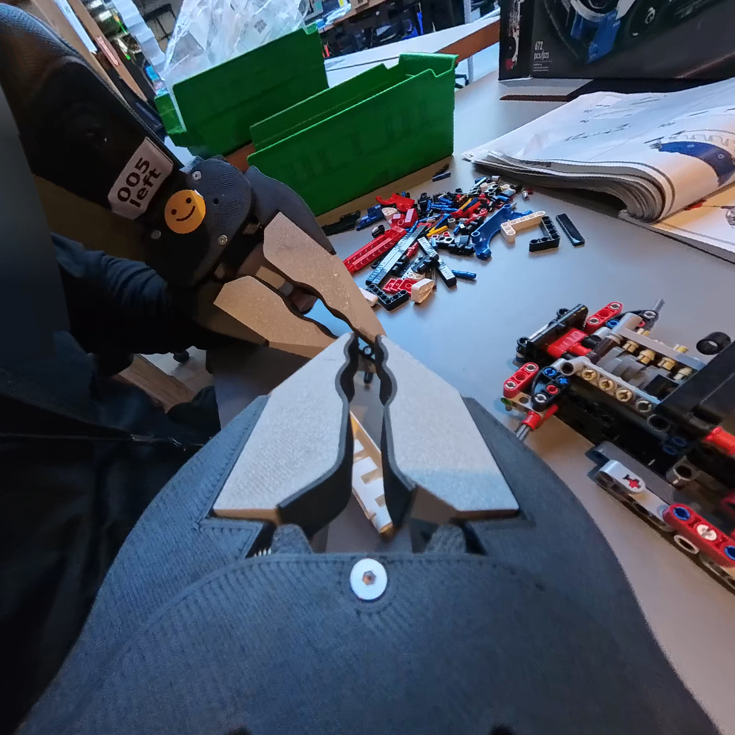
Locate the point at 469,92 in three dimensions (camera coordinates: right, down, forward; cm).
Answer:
(19.8, -53.6, 60.1)

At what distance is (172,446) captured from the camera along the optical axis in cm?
26.8

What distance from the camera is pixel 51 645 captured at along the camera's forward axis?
15.2 cm

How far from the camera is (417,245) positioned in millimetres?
324

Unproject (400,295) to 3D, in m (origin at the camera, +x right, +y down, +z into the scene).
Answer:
(0.029, -0.065, 0.276)

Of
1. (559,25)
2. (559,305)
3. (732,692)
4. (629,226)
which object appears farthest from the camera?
(559,25)

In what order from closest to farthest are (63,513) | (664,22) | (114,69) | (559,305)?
(63,513) → (559,305) → (664,22) → (114,69)

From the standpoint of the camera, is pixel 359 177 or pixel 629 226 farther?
pixel 359 177

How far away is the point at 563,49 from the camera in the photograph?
1.542 ft

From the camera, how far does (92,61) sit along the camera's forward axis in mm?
3085

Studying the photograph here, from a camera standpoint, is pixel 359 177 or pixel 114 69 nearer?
pixel 359 177

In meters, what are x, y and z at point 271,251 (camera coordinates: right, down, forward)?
(-0.053, -0.064, 0.170)

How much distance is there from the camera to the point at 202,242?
17.2 centimetres

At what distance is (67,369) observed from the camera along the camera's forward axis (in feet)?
0.764

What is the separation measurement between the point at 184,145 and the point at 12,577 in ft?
2.275

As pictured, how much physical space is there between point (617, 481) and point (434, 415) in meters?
0.110

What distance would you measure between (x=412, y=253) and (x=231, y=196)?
19.2cm

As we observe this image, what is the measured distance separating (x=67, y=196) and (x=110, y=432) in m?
0.248

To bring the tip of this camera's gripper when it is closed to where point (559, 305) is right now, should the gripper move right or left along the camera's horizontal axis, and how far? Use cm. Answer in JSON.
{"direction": "right", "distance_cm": 14.1}

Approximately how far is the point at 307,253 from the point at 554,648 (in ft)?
0.557

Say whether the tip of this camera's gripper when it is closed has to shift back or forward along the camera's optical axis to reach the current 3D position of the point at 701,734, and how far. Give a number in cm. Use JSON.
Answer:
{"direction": "back", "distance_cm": 11.4}

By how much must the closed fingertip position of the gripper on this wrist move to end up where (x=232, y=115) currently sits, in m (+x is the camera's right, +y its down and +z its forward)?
(-0.228, -0.415, 0.371)

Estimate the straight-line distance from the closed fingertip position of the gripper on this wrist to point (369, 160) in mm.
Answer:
378

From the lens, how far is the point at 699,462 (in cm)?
12.6

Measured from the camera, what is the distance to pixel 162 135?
2400 mm

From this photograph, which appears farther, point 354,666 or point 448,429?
point 448,429

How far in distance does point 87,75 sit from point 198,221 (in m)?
0.069
